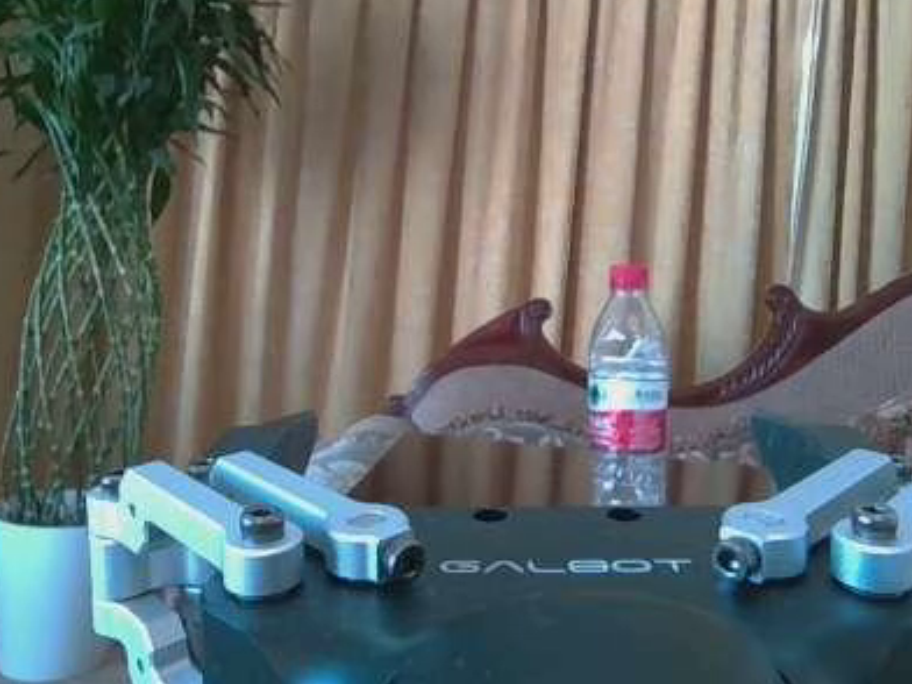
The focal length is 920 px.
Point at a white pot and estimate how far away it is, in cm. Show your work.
Position in the image: (38, 564)
Edges: (44, 527), (51, 680)
Apparent span = sqrt((51 - 44)^2 + (680 - 527)^2) = 153 px
Actual span ≈ 34.4 cm
Depth = focal length * actual span / apparent span = 920 * 34.4 / 153 = 206.8 cm
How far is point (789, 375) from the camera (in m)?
2.104
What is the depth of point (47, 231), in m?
2.727
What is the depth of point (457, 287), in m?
2.756
